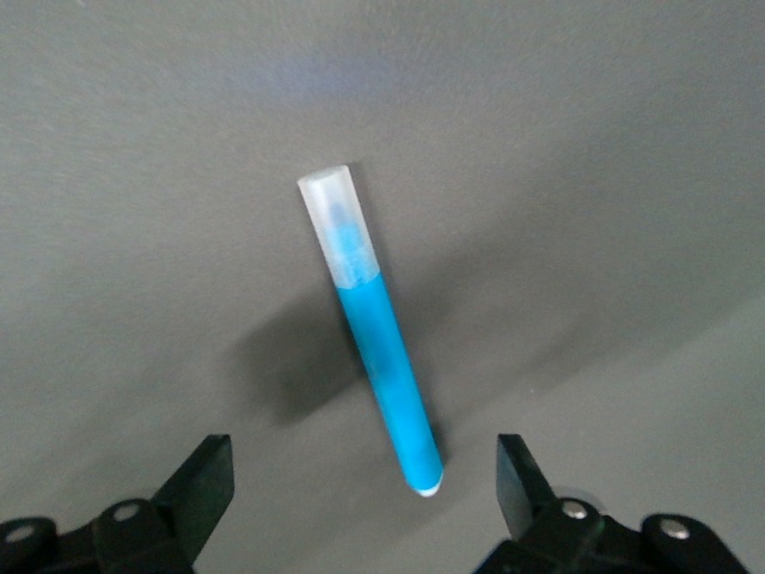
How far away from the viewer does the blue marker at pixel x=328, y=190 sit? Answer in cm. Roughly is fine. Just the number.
14
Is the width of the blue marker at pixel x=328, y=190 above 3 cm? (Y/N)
N
